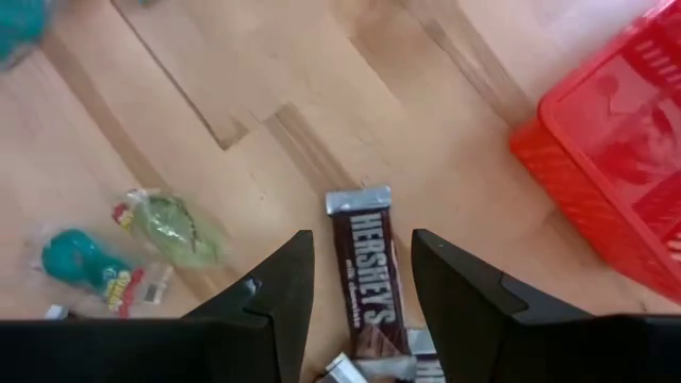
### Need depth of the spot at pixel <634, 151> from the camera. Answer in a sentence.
The distance between the camera and the spot at pixel <634, 151> comes out to 18.0 cm.

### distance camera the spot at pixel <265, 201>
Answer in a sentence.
The distance from the camera to the spot at pixel <265, 201> is 17.5 cm.

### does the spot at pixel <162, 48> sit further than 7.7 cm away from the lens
Yes

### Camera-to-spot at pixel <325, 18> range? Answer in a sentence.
From the lens, the spot at pixel <325, 18> is about 18.2 cm away.

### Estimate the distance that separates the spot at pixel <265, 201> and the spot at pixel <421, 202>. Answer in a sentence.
distance from the spot at pixel <265, 201> to the spot at pixel <421, 202> is roughly 7.9 cm

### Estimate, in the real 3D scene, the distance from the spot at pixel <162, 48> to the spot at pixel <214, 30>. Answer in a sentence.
Measured point to point, the spot at pixel <162, 48> and the spot at pixel <214, 30> are 2.9 cm apart.

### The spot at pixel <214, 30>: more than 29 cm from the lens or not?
No

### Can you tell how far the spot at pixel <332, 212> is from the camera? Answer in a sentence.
Measured from the camera, the spot at pixel <332, 212> is 17.0 cm away.

